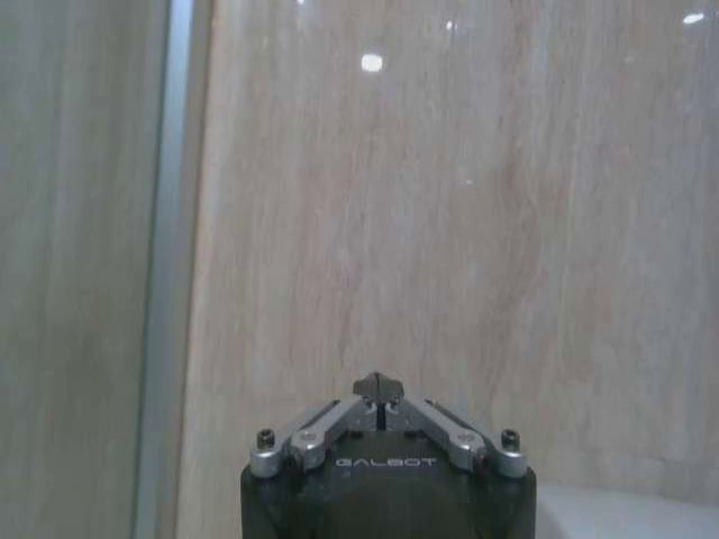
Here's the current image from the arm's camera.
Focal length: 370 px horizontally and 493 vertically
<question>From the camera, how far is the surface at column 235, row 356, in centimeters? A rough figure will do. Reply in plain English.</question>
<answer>The range from the camera to the surface at column 235, row 356 is 42 centimeters.</answer>
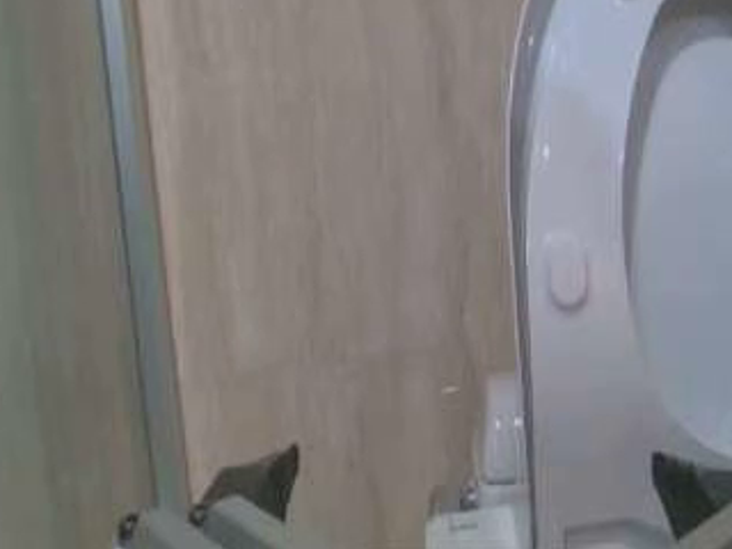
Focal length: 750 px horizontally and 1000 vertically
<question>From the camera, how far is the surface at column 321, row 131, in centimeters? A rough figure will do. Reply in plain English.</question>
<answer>The range from the camera to the surface at column 321, row 131 is 91 centimeters.</answer>
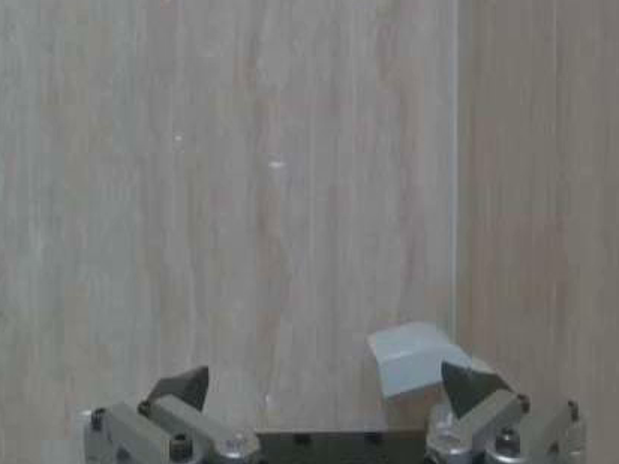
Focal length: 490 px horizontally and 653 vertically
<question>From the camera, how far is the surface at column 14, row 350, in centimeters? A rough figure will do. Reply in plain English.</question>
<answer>The range from the camera to the surface at column 14, row 350 is 68 centimeters.</answer>
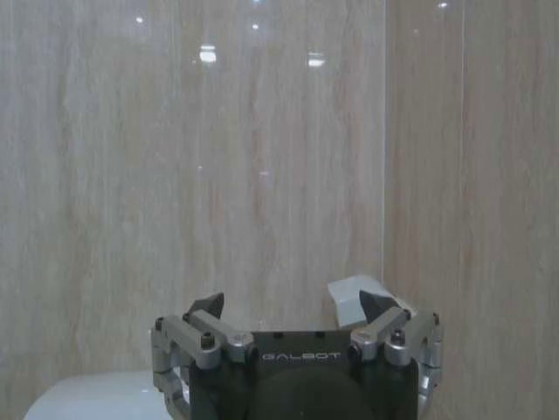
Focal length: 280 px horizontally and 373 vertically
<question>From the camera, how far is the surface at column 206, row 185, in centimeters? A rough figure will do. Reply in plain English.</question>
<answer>The range from the camera to the surface at column 206, row 185 is 62 centimeters.</answer>
